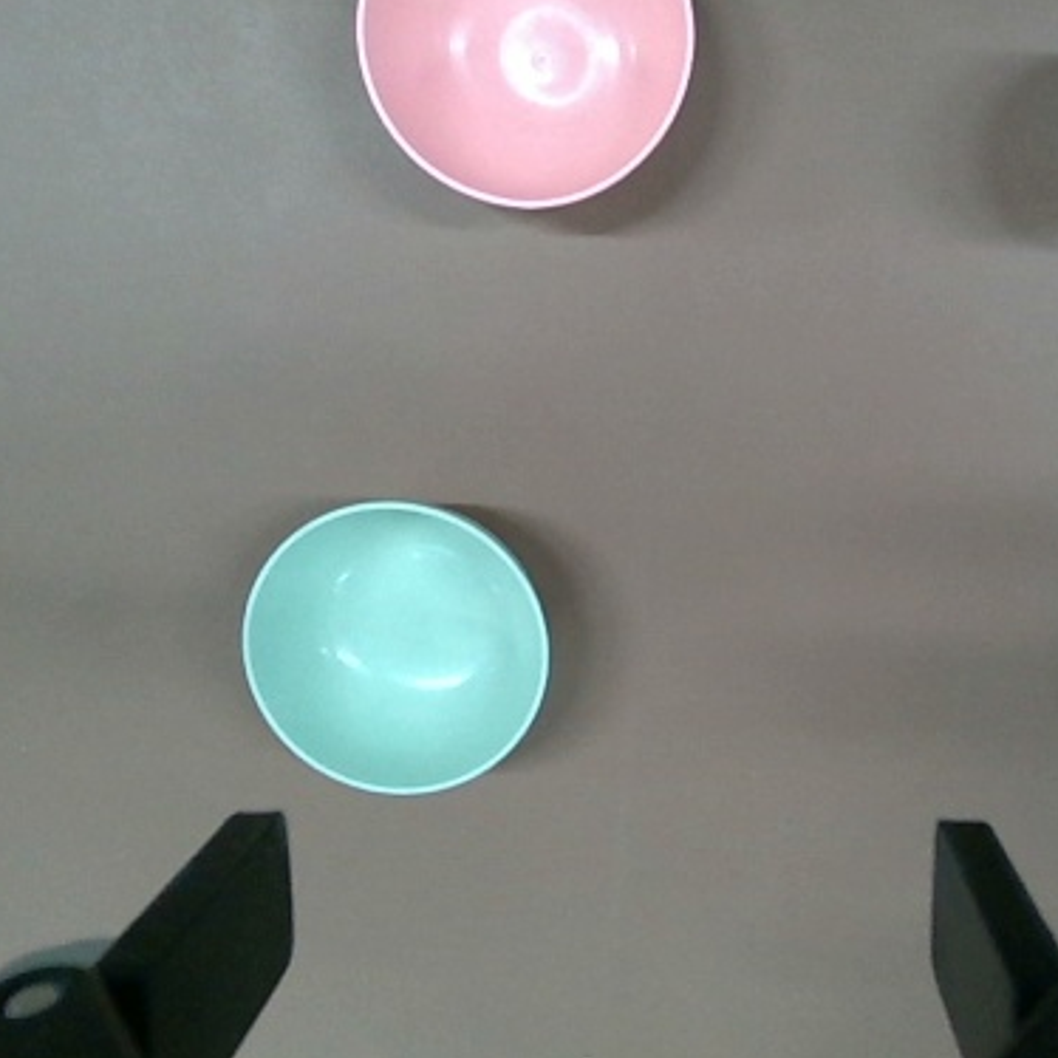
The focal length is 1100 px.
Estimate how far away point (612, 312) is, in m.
0.51
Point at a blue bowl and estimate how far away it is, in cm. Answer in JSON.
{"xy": [394, 637], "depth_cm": 52.6}
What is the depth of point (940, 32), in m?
0.48
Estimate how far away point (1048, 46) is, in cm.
48.6
